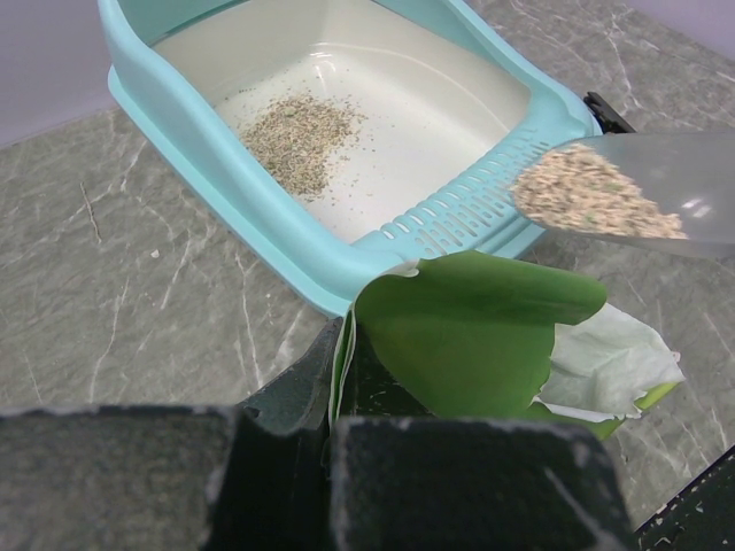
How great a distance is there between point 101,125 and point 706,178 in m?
0.645

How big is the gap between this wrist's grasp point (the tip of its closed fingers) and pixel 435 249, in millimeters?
190

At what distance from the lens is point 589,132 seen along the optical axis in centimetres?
38.0

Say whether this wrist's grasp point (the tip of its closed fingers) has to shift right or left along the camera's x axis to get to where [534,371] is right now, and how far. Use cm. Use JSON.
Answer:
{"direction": "right", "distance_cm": 6.5}

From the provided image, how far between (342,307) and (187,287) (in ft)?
0.666

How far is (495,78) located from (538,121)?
8.4 cm

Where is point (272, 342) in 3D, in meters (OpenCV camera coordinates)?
(-0.085, 0.058, 0.408)

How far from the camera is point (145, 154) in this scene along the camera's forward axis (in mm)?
548

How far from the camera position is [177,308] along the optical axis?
0.431 m

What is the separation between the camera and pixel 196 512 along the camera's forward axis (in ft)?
0.100

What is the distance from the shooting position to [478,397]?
0.508ft

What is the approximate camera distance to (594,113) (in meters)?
0.559

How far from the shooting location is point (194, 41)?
537 mm

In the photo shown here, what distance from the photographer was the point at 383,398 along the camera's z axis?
0.085 metres

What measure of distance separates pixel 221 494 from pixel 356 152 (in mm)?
523

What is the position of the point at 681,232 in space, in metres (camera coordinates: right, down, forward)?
(0.141, -0.021, 0.198)

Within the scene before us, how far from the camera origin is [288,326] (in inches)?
16.38

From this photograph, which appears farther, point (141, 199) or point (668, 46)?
point (668, 46)

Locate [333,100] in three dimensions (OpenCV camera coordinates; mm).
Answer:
(-42, -232, 584)

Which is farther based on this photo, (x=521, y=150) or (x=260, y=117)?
(x=260, y=117)

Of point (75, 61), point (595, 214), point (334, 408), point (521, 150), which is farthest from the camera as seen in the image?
point (75, 61)

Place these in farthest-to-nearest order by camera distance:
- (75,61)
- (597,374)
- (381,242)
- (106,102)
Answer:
(106,102) → (75,61) → (381,242) → (597,374)

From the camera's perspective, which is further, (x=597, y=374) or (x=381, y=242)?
(x=381, y=242)

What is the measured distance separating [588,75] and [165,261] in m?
0.588

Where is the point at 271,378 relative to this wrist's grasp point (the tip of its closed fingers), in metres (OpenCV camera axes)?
(-0.076, 0.069, 0.241)

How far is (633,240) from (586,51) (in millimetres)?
559

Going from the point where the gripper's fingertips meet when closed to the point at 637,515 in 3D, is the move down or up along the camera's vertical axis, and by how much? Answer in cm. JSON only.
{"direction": "down", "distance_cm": 15.6}
